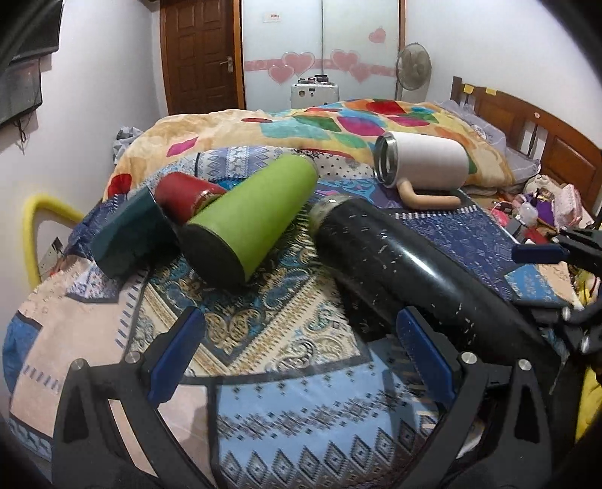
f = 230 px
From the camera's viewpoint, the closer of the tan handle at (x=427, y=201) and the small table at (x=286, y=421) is the small table.
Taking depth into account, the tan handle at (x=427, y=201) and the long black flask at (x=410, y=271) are 8 inches apart.
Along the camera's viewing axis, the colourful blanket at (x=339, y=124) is 27 inches out.
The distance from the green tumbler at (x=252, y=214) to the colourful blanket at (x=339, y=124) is 25 inches.
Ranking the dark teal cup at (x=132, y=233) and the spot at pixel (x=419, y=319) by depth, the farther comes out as the dark teal cup at (x=132, y=233).
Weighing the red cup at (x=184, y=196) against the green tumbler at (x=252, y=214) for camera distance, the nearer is the green tumbler.
